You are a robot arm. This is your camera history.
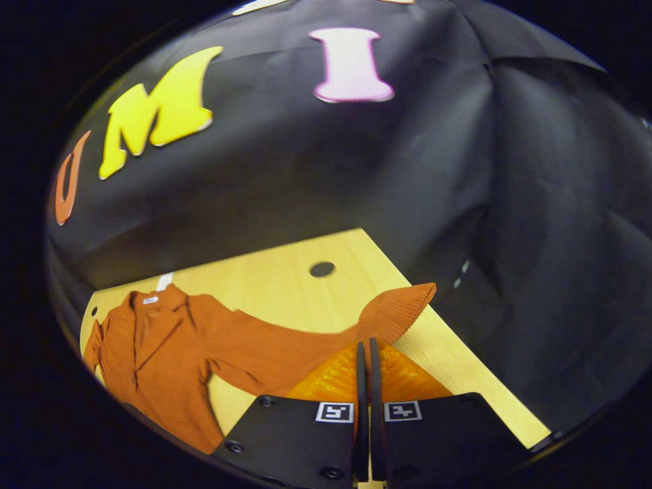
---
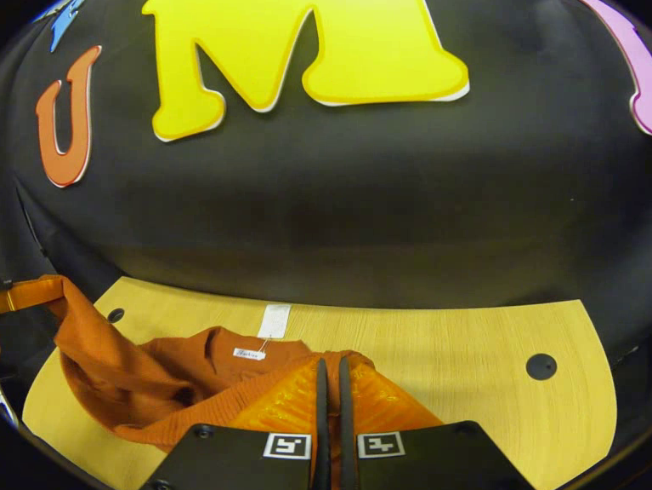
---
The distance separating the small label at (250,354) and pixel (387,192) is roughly 13.7 inches.
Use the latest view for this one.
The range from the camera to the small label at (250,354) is 15.8 inches.
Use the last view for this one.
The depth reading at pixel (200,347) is 16.0 inches.
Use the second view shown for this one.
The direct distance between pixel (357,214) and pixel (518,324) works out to 13.9 inches.
